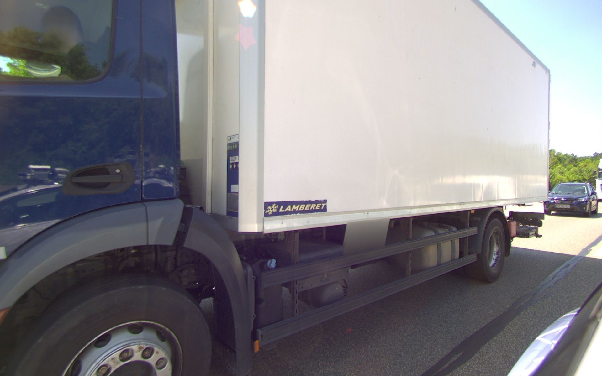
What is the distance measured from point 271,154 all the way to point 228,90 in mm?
762

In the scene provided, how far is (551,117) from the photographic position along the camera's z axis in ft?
21.9

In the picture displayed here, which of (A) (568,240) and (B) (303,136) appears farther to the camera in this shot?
(A) (568,240)

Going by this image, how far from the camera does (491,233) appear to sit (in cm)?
470

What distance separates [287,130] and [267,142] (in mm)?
158

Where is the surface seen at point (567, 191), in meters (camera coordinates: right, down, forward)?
(14.91, 0.37, 17.19)

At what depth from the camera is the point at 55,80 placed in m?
1.64

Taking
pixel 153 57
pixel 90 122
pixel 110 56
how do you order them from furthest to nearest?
pixel 110 56 → pixel 153 57 → pixel 90 122

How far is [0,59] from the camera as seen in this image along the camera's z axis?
1.62 metres

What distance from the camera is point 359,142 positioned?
8.81ft

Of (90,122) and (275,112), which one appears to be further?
(275,112)

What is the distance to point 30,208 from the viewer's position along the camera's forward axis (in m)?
1.41

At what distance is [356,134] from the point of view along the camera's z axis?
8.70ft

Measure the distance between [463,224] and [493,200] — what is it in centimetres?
53

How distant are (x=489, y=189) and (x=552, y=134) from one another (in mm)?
3714

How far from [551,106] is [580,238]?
14.6 feet

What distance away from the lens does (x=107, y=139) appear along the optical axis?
5.20 feet

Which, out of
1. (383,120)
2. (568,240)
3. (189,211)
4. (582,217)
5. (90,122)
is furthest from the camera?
(582,217)

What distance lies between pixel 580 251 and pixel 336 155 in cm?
791

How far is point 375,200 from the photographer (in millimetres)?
2808

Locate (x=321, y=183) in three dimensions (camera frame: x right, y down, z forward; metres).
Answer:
(0.19, -0.01, 2.37)

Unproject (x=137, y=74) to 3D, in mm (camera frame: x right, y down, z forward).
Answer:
(-866, -575, 1686)
